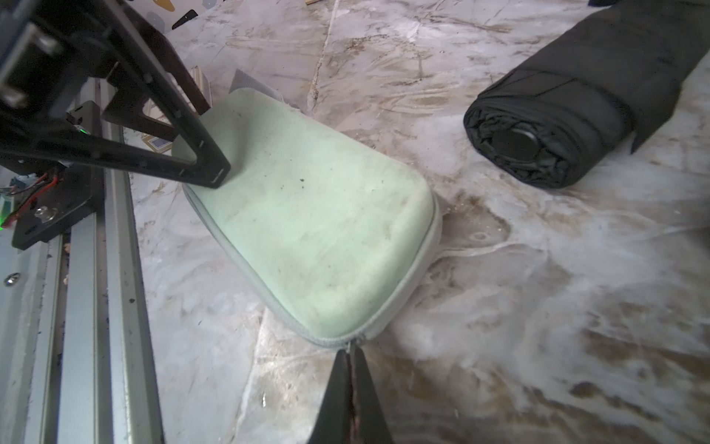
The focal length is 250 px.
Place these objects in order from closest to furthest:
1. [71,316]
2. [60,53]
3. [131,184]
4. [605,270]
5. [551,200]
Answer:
1. [60,53]
2. [605,270]
3. [551,200]
4. [71,316]
5. [131,184]

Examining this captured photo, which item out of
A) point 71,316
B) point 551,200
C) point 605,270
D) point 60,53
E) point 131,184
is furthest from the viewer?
point 131,184

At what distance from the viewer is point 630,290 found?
4.10 inches

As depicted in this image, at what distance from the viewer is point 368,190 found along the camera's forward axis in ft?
0.353

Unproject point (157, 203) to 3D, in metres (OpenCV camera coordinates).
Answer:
(-0.155, -0.013, 0.201)

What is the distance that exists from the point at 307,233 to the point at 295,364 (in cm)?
6.2

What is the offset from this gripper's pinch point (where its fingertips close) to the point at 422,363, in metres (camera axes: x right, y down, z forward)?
(0.031, 0.007, 0.013)

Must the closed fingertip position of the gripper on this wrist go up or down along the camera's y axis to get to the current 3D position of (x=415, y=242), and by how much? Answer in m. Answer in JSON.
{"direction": "up", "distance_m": 0.043}

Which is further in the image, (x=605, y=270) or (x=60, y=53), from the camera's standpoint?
(x=605, y=270)

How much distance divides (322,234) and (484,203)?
94mm

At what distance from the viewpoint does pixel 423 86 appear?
0.645 ft

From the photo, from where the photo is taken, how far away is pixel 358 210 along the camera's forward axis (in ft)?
0.337

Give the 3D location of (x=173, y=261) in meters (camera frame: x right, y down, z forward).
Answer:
(-0.119, 0.026, 0.168)

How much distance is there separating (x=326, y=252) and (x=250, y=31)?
0.361m

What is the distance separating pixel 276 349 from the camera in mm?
125

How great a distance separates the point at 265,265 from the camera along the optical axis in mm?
104

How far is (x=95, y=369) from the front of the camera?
14.3cm

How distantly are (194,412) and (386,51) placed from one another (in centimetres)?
28.2

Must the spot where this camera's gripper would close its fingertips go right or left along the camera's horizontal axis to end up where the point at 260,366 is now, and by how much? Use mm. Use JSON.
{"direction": "left", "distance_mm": 45}

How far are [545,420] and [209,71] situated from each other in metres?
0.394

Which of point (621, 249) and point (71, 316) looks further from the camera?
point (71, 316)

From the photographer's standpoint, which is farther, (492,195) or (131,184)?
(131,184)

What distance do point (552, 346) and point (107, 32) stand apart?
0.199m

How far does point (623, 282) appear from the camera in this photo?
4.17 inches

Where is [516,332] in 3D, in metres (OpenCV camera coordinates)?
(0.071, 0.045, 0.106)

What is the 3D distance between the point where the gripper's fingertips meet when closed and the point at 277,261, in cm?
4.7

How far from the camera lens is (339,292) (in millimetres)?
87
